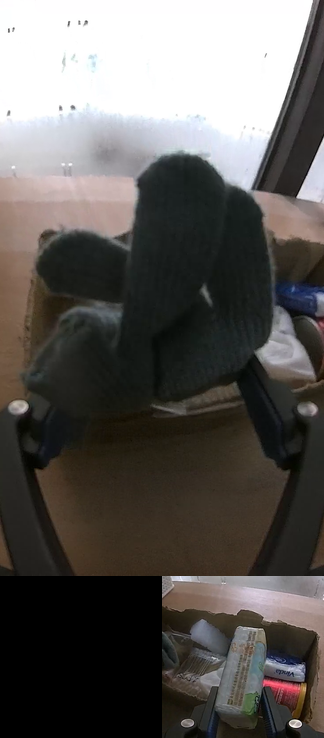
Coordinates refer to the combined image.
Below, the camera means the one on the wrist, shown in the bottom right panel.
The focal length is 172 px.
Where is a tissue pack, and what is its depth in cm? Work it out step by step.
Location: (243, 675)
Edges: (221, 674), (263, 680)
Apparent span = √((263 − 221)² + (680 − 674)²) = 42 px
Physical span ≈ 2.5 cm
Distance = focal length × physical span ÷ apparent span = 172 × 2.5 ÷ 42 = 10.2 cm
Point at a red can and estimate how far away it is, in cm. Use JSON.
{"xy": [285, 695], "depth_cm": 15.8}
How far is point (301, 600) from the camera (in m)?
0.378
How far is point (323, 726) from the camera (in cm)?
18.2
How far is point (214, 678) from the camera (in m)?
0.185
